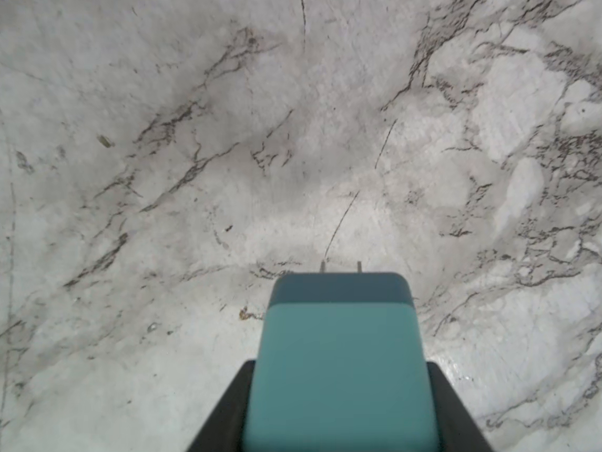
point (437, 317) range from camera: 174 millimetres
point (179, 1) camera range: 151 millimetres
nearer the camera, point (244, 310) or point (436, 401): Point (436, 401)
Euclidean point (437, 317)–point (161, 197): 139 millimetres
